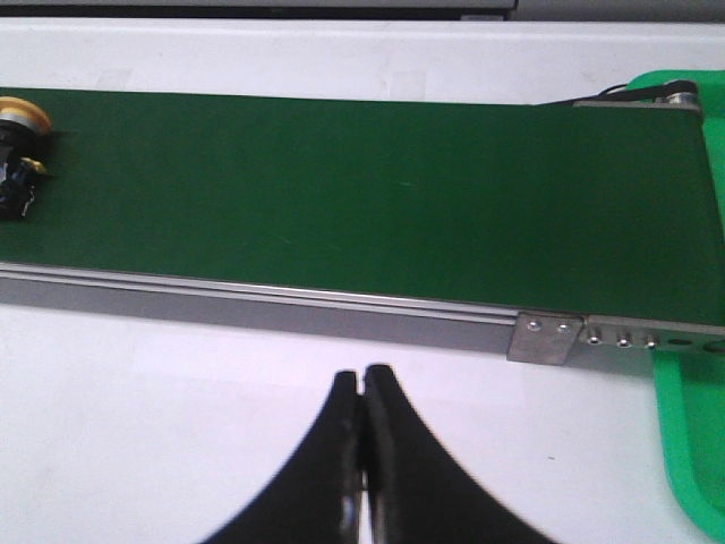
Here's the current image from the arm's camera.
Are the camera and the green bin at (x=691, y=431) separated by more than 25in? Answer yes or no.
=> no
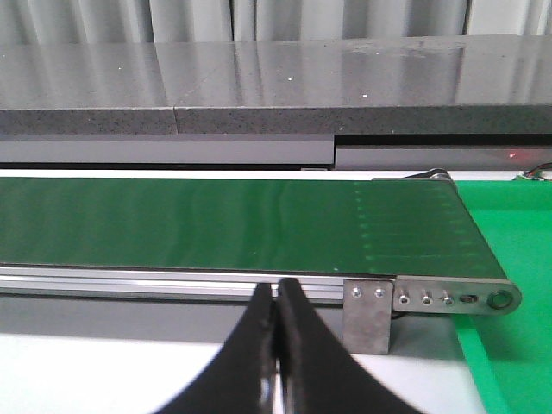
Are the camera and the green mat at (x=508, y=258) separated by more than 20in? Answer yes or no.
=> no
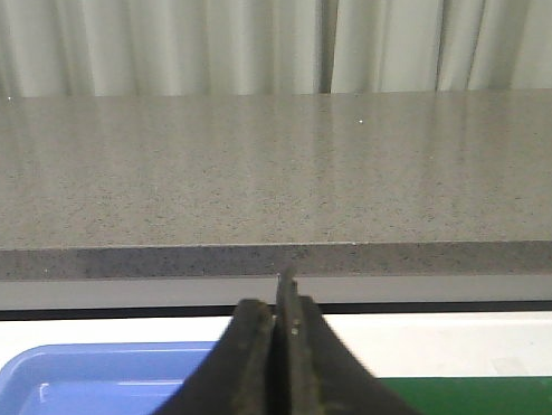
Are the camera and the blue tray at (x=83, y=411) separated by more than 9in? Answer yes or no.
=> yes
